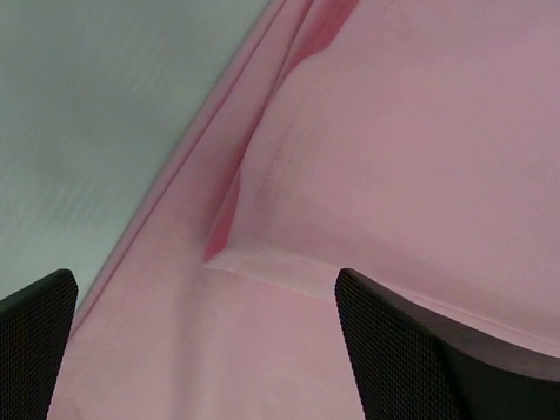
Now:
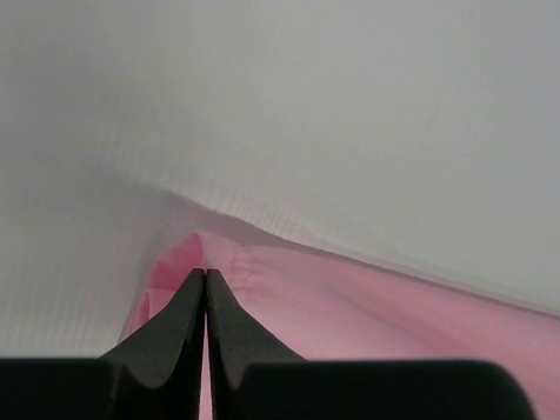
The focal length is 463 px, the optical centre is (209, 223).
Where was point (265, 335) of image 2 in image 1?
on the gripper
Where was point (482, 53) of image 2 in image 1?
out of view
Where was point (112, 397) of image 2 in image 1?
on the gripper
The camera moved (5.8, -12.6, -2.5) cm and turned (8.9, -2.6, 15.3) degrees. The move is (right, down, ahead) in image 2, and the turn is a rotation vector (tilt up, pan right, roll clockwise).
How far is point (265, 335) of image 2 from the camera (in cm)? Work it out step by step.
Same point in image 1: it moves with the camera, so can't triangulate
Depth by eye ≈ 9.1 cm
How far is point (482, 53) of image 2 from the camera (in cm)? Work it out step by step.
Same point in image 1: out of view, so can't triangulate
Depth by eye ≈ 21.4 cm
